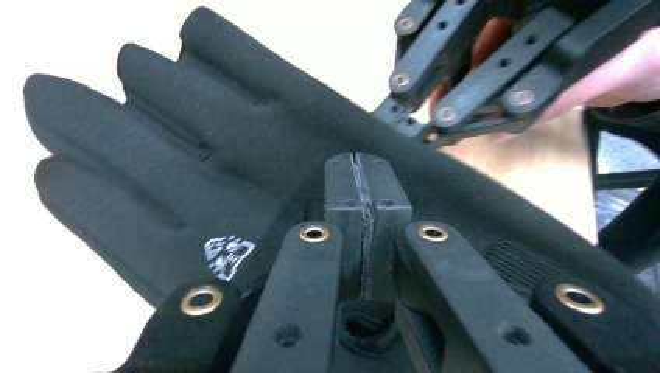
Does the top glove at (234, 163) lie farther from the camera than the spot at (393, 249)? Answer yes or no. -> Yes
Of the small white logo at (229, 255) and the spot at (554, 188), which has the smaller depth? -> small white logo at (229, 255)
Which sits in front relative to the camera, the spot at (179, 218) or the spot at (36, 83)? -> spot at (179, 218)
Could you work out the distance between the top glove at (234, 163) and the small white logo at (229, 255) in cm? Just the number. -> 5.0
How far would I have to move to get from the spot at (164, 254) to the spot at (393, 249) in a straight line in cm? Just the number. -> 8.5
How far back from the lens is the spot at (333, 103) in cm? Just the number. -> 13.9
